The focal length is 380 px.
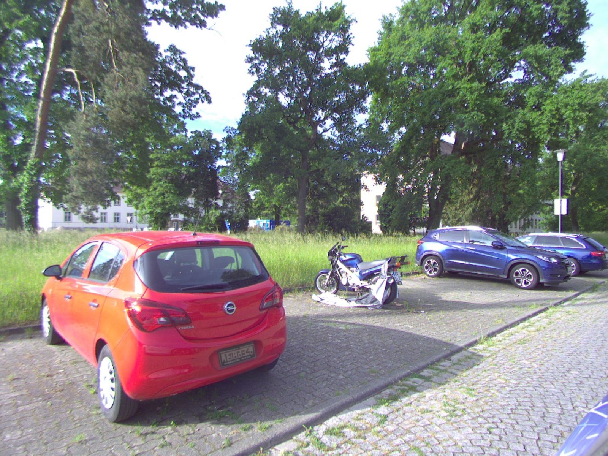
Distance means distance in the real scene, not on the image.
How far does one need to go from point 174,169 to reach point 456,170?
120 ft

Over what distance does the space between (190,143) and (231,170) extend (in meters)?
9.30

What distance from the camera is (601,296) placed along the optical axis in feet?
30.2

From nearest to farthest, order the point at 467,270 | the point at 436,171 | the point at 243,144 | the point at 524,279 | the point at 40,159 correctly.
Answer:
the point at 524,279 → the point at 467,270 → the point at 40,159 → the point at 243,144 → the point at 436,171

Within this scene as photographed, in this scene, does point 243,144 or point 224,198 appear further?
point 224,198

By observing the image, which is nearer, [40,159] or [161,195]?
[40,159]

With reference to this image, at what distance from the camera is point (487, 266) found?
10.8 meters

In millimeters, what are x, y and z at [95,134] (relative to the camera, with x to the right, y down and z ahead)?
(-10403, -4469, 18619)

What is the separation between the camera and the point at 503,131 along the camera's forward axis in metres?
30.6

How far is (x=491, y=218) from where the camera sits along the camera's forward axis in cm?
4686

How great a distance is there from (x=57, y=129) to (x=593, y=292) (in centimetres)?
2519

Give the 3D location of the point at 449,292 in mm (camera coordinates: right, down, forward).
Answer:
(3539, 1492, 9212)

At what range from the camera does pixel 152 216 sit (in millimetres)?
51102

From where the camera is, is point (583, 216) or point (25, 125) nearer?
point (25, 125)

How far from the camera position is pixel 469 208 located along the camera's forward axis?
161 ft

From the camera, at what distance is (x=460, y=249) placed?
11335mm

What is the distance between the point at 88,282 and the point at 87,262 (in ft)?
1.19

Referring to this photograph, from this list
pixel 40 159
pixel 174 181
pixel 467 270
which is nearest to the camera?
pixel 467 270

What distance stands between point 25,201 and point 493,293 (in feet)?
76.2

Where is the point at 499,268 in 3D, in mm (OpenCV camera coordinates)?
(5431, 1077, 10530)

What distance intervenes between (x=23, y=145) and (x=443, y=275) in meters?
26.3

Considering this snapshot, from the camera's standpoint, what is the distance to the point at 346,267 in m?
7.96

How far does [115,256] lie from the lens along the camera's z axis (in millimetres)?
3549
